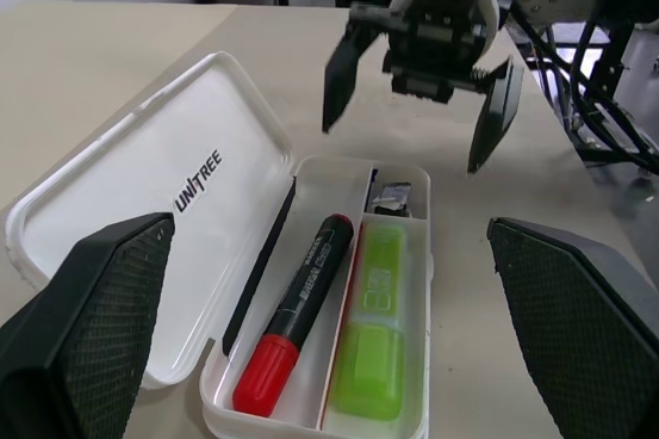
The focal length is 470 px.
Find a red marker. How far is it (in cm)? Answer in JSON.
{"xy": [262, 381], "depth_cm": 18.8}
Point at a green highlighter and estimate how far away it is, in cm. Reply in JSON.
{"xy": [368, 371], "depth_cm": 19.0}
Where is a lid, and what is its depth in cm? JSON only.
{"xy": [201, 154], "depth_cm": 25.6}
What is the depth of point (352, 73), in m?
0.273
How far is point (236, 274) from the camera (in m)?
0.248
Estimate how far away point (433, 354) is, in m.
0.204
